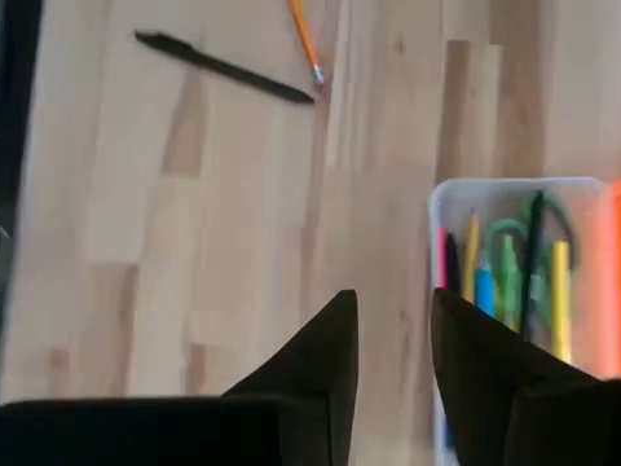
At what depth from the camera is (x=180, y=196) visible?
0.333 m

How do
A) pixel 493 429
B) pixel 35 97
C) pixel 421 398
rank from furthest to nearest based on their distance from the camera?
pixel 35 97
pixel 421 398
pixel 493 429

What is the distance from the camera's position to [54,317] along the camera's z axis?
13.23 inches

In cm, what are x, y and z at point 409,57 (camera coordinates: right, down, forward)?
(7.9, -13.9, 32.6)

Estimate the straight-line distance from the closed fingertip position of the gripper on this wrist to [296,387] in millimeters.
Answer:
54

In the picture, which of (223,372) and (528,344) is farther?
(223,372)

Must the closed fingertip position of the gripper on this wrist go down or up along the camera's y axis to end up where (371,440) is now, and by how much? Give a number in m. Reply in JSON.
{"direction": "down", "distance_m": 0.141}

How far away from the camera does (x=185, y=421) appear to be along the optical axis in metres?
0.036

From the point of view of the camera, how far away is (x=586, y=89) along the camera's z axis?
0.316m

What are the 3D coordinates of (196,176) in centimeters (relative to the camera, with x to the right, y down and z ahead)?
(-8.7, -4.3, 33.3)

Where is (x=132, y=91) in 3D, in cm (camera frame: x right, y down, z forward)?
(-13.6, -10.9, 33.8)

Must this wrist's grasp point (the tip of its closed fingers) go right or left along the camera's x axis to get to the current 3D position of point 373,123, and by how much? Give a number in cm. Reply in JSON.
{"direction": "right", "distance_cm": 2.8}

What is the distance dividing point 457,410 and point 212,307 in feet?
0.888

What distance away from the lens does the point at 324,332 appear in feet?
0.258

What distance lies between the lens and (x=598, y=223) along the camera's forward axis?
28.9cm

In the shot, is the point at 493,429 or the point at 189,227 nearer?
the point at 493,429

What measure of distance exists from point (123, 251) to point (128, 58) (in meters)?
0.149

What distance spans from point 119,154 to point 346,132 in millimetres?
175

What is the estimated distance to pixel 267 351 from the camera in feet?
1.068

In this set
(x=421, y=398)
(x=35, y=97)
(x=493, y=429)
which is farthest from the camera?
(x=35, y=97)

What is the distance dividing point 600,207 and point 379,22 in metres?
0.220

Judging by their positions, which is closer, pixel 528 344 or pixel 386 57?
pixel 528 344

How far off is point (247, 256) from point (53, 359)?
6.49 inches

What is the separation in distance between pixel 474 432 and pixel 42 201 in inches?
14.15

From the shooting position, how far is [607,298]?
0.281 meters

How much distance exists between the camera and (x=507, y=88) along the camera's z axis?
1.049 ft

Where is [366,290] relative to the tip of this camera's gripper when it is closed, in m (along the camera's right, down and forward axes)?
(0.022, 0.026, 0.215)
